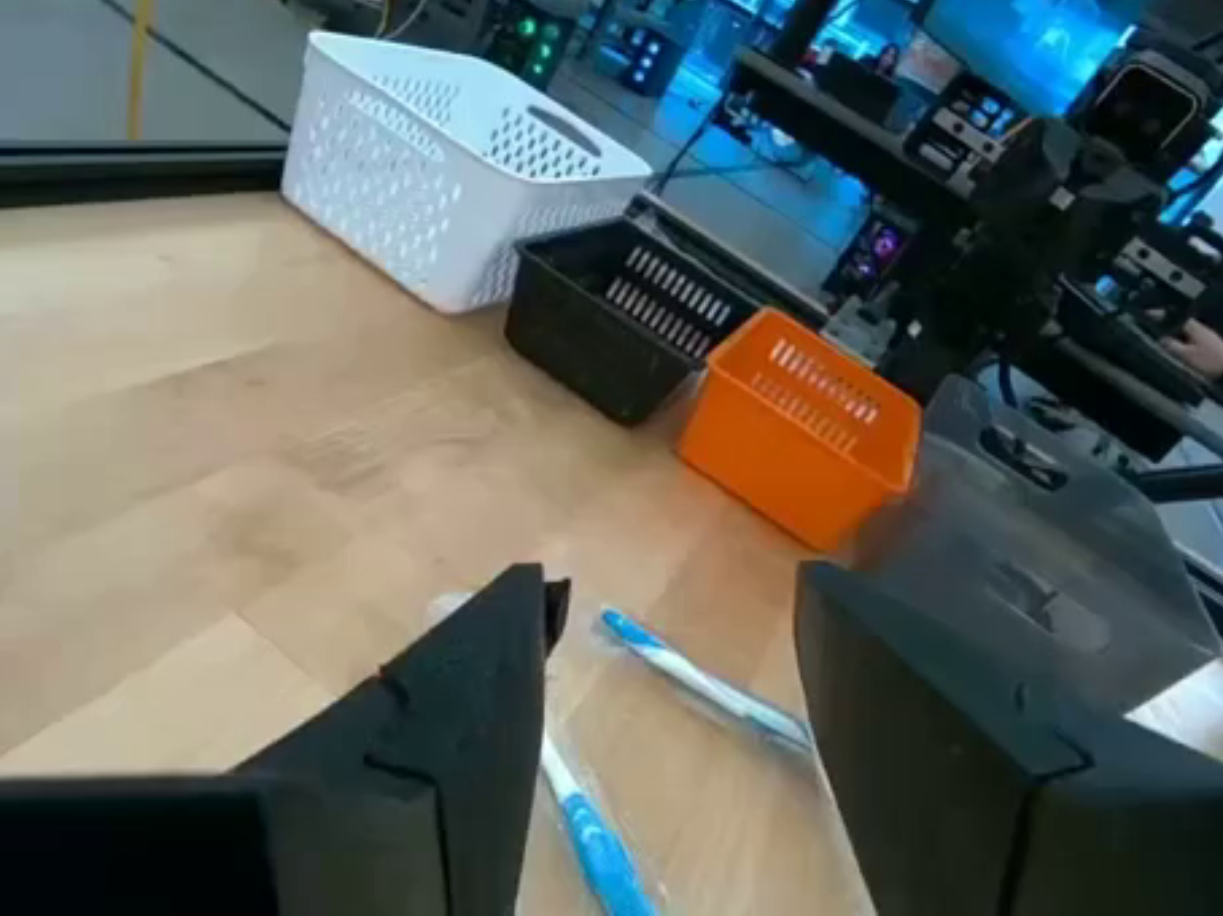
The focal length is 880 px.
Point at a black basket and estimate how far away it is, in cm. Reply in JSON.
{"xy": [588, 313], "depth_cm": 42.2}
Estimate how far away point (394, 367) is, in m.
0.390
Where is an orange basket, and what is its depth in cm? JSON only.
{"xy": [809, 462], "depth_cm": 41.3}
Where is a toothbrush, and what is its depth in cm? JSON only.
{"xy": [653, 650], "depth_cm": 30.9}
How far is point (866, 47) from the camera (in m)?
1.115
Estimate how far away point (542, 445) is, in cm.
40.0
